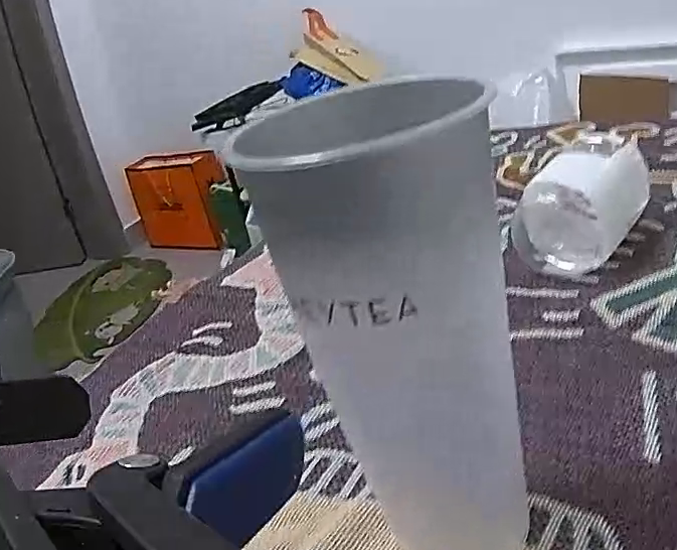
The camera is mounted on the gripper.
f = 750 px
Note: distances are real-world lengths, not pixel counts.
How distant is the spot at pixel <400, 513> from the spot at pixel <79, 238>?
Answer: Approximately 304.1cm
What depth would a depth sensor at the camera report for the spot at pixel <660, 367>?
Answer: Approximately 35.2cm
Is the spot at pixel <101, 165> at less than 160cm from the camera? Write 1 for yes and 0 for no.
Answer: 0
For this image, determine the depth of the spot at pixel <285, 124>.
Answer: Approximately 25.2cm
